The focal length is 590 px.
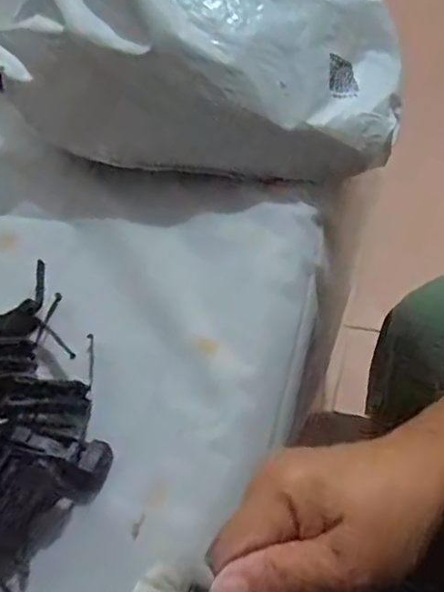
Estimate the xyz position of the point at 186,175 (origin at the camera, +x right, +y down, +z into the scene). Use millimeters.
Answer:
(-22, -88, 434)

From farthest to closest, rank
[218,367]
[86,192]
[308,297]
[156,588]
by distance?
[86,192] > [308,297] > [218,367] > [156,588]

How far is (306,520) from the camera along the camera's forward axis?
0.245m

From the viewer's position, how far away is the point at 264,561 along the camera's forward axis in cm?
24.3

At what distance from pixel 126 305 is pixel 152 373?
50 mm

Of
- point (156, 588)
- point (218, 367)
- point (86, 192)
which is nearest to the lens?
point (156, 588)

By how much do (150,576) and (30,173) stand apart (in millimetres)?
327

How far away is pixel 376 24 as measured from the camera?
0.432 m

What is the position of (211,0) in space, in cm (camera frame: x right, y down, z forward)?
(-0.5, -19.5, 38.2)

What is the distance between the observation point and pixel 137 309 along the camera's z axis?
384 millimetres

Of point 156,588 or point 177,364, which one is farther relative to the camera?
point 177,364

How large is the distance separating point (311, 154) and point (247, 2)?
0.109 metres

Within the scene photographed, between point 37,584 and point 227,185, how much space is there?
25.7 cm

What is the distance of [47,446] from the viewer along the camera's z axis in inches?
13.09

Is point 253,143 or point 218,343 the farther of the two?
point 253,143

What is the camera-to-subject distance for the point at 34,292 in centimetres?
40.3

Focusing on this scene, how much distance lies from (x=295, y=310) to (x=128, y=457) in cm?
12.7

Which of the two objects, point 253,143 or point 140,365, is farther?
point 253,143

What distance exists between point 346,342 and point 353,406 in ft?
0.361

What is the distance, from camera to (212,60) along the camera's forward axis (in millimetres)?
376

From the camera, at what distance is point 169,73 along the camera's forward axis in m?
0.386

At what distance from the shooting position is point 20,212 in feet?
1.494

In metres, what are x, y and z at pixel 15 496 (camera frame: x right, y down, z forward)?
(-0.099, 0.098, 0.335)
